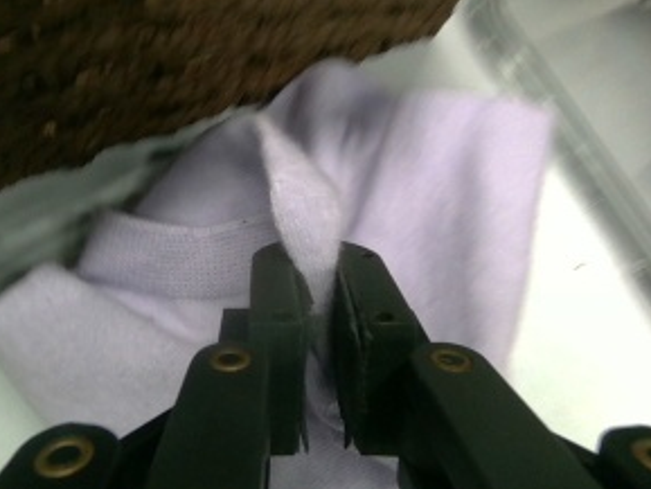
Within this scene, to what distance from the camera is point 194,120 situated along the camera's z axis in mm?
123

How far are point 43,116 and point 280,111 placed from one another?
0.07 metres

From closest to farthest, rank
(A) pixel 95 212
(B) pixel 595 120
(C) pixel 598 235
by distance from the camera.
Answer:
(A) pixel 95 212, (C) pixel 598 235, (B) pixel 595 120

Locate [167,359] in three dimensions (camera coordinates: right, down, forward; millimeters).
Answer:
(-33, 24, 99)

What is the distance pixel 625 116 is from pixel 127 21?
192 millimetres

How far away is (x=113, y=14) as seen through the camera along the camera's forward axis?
9.1cm

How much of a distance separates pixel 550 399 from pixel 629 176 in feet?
0.31

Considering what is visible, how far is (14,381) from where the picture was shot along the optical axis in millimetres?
88

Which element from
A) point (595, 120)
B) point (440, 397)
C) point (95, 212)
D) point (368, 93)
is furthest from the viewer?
point (595, 120)

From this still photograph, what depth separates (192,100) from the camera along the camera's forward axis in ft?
0.41

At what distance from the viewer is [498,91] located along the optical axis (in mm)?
188

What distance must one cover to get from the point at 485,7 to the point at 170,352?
0.588ft

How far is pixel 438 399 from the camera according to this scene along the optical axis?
0.07 metres

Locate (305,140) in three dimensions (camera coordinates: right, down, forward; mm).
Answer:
(-6, -30, 142)

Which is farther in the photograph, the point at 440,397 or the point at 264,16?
the point at 264,16

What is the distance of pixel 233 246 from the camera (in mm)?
108

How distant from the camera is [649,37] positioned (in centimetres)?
23.0

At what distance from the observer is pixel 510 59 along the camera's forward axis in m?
0.20

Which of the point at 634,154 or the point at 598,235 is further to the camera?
the point at 634,154

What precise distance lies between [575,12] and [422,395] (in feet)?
0.69

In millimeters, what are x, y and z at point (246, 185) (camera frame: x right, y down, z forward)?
(-19, -14, 114)

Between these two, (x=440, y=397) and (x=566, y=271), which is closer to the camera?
(x=440, y=397)

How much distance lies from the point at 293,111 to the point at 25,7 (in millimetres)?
80
